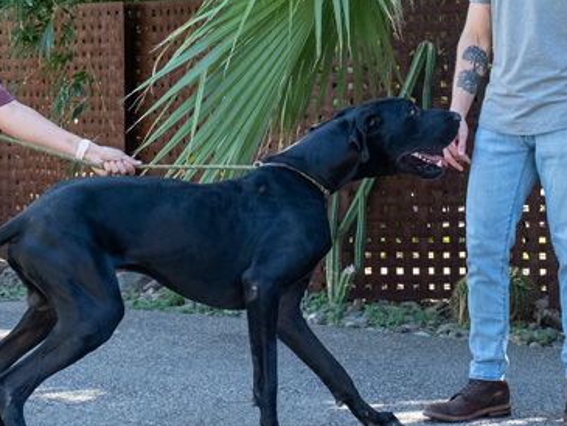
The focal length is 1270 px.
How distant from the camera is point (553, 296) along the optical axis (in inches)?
243

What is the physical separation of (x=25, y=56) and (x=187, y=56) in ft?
10.9

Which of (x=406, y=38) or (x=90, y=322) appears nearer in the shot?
(x=90, y=322)

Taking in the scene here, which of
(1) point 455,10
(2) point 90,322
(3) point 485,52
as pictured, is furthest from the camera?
(1) point 455,10

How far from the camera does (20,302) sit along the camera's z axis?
6.75m

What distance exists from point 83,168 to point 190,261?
10.9 ft

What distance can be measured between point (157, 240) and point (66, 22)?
13.3ft

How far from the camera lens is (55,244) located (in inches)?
137

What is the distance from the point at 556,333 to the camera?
5912 mm

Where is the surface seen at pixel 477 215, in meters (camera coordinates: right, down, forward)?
(0.62, 0.01, 4.11)

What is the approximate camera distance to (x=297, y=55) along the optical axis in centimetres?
456

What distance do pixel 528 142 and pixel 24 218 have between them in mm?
1608

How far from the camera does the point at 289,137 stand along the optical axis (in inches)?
189

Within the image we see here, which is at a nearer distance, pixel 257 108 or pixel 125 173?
pixel 125 173

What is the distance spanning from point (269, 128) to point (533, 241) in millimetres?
2013

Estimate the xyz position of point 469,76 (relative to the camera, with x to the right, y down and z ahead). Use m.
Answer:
(0.62, -0.45, 4.27)

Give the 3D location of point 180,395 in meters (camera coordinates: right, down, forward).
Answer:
(-0.37, 0.65, 4.56)

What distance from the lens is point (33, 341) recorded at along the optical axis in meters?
3.79

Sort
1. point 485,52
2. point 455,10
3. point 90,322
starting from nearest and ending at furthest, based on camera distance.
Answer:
point 90,322, point 485,52, point 455,10

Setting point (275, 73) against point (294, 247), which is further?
point (275, 73)

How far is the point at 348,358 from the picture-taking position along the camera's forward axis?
530 cm

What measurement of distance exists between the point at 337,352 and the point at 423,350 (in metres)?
0.37

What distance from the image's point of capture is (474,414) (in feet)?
13.7
